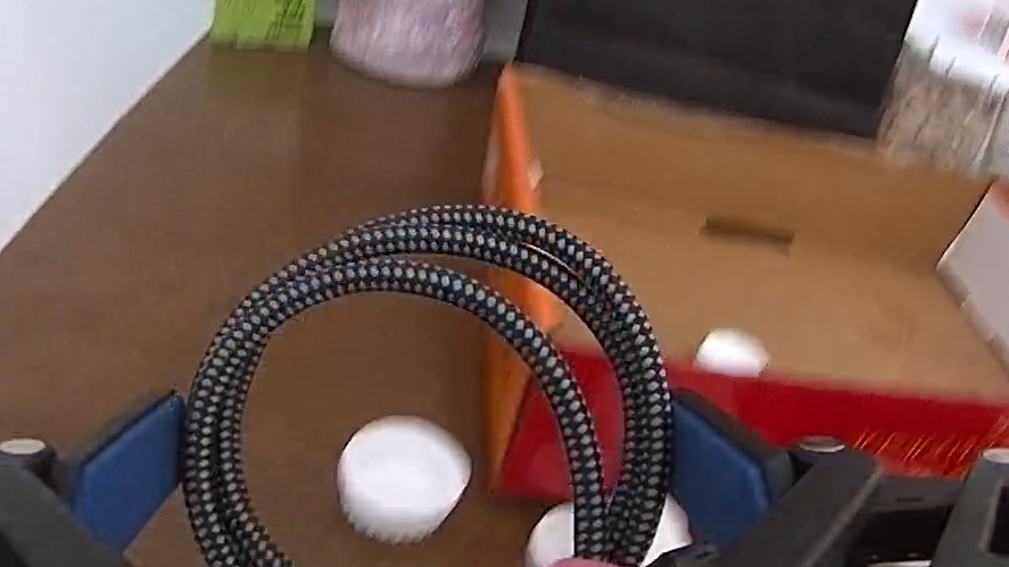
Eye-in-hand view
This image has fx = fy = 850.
Would a 0.7 inches gap between the fingers be wide enough for the white bottle cap @ column 403, row 470? Yes or no?
No.
How should the orange-edged cardboard box @ column 920, row 316 be displaced, using the camera's left/right, up/down and forward/back directions, so that it sits where the white bottle cap @ column 403, row 470 is? Report lengths in inches.
left by 12 / down by 1 / back by 6
